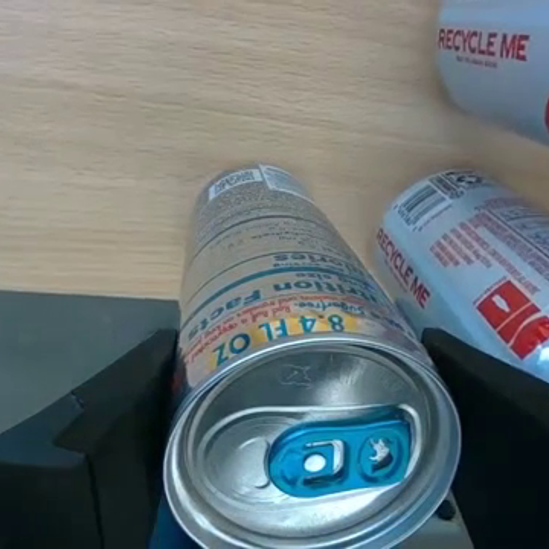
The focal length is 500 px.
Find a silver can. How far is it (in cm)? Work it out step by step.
Location: (313, 452)
Edge pixels: (180, 356), (426, 356)
Size in the image = 426 - 180 = 246 px
True size ≈ 4.2 cm
Depth = focal length * true size / size in the image = 500 * 4.2 / 246 = 8.5 cm
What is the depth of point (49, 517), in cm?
5.0
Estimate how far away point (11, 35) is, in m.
0.172
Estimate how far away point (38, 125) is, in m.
0.187
